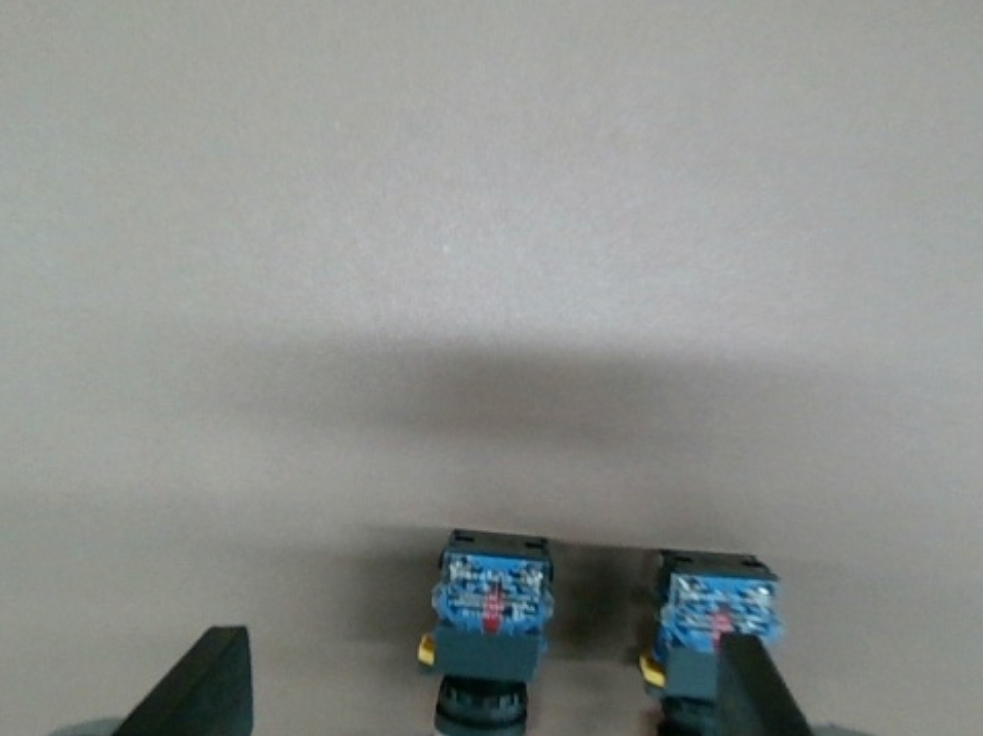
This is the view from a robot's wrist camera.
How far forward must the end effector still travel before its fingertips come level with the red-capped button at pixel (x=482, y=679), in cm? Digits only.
7.6
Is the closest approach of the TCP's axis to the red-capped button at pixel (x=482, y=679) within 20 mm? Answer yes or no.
No.
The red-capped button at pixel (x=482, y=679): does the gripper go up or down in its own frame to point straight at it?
down
